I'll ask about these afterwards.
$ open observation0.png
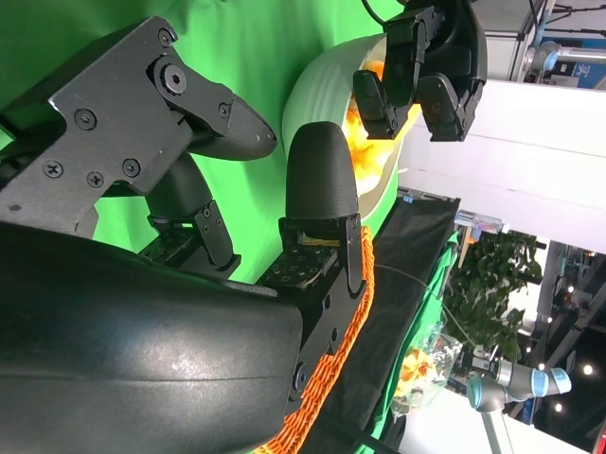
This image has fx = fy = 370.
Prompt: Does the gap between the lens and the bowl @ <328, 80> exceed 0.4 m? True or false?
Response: false

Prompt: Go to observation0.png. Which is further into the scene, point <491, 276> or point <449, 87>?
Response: point <491, 276>

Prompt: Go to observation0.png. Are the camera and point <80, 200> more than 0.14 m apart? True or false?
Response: false

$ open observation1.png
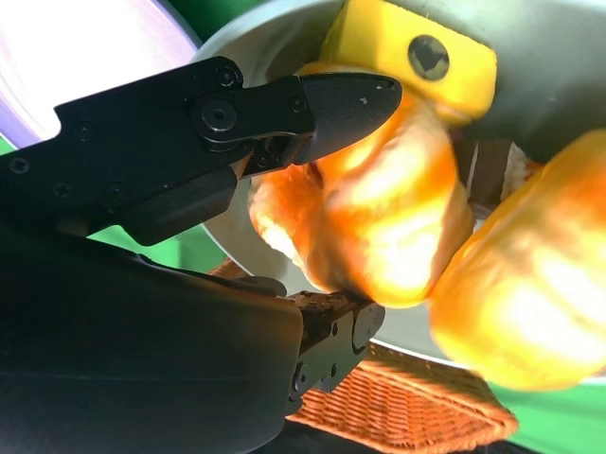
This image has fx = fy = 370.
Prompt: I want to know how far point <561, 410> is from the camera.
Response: roughly 0.40 m

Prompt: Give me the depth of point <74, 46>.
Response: roughly 0.22 m

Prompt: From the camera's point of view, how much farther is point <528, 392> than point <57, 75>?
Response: roughly 0.15 m

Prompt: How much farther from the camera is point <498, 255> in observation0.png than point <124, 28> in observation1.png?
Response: 4.75 m

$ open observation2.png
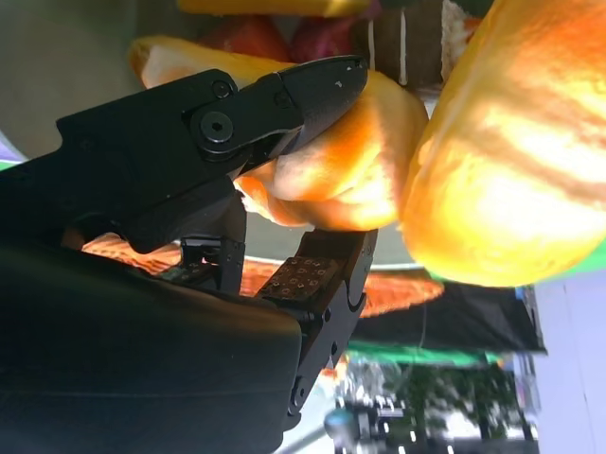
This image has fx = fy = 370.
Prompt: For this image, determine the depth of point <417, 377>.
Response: roughly 4.42 m

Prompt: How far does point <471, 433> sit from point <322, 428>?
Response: roughly 4.09 m

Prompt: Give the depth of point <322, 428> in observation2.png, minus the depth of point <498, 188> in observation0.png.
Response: -1.25 m

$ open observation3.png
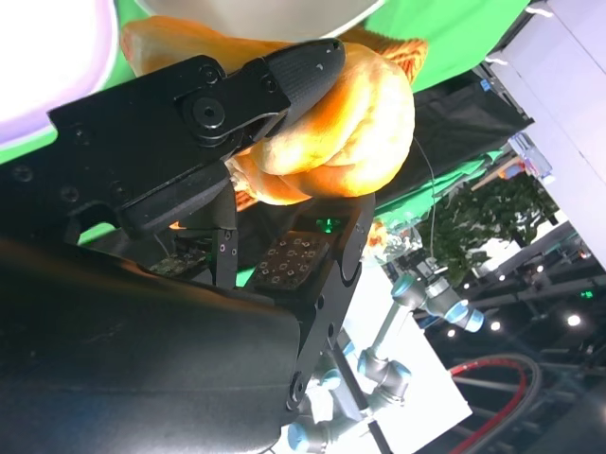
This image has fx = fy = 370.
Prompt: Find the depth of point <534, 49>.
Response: roughly 2.36 m

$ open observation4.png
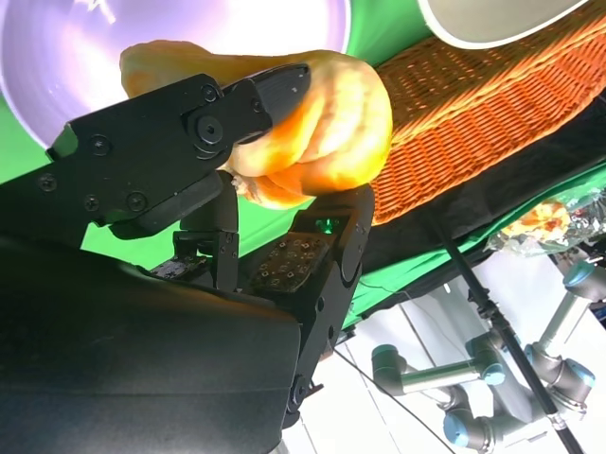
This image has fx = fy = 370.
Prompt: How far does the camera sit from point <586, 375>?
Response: roughly 1.45 m

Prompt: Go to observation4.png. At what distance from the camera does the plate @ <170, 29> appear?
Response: roughly 0.20 m

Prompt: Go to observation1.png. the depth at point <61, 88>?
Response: roughly 0.25 m

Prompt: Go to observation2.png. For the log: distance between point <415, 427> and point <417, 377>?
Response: roughly 0.55 m

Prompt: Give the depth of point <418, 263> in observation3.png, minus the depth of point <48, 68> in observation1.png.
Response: 1.00 m

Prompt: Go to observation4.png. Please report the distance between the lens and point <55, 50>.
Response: roughly 0.18 m

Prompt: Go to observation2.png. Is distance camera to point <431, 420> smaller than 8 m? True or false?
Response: true

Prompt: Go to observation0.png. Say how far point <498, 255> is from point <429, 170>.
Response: roughly 2.69 m

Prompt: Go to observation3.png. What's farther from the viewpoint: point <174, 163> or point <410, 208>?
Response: point <410, 208>

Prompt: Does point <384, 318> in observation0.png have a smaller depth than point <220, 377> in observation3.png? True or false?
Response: false

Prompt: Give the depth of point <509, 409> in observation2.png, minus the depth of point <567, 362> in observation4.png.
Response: 3.05 m

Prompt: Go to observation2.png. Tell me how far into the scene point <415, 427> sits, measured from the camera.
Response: roughly 4.25 m

